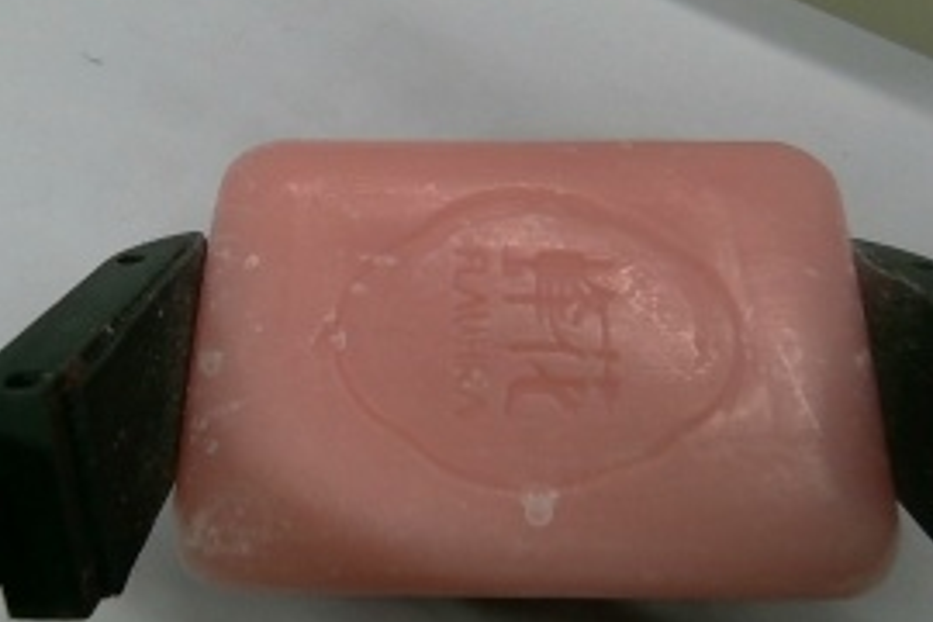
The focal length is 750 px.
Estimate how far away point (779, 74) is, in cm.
12.6
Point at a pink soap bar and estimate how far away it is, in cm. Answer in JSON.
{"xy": [530, 395], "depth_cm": 7.6}
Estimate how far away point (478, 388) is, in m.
0.077
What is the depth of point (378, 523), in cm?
7.3
